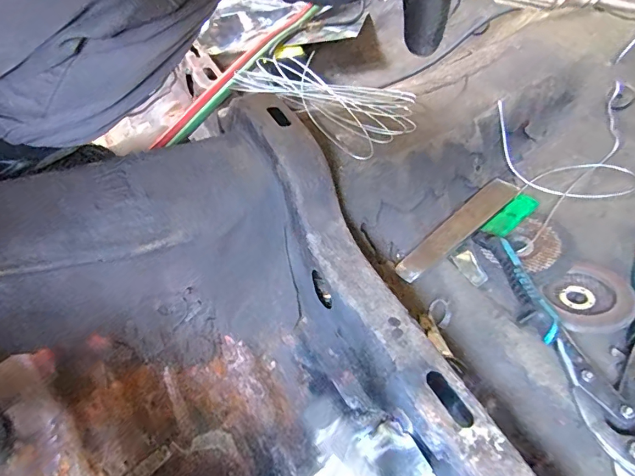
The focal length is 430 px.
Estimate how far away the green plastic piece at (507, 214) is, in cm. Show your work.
Endpoints: (489, 234), (532, 197)
Real span ≈ 6.0 cm
Apparent span = √((532 − 489)² + (234 − 197)²) = 57 px
Depth = focal length × real span / apparent span = 430 × 6.0 / 57 = 45.3 cm
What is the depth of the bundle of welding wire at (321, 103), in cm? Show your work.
Endpoints: (245, 69), (407, 134)
Real span ≈ 20.6 cm
Apparent span = √((407 − 245)² + (134 − 69)²) = 175 px
Depth = focal length × real span / apparent span = 430 × 20.6 / 175 = 50.6 cm
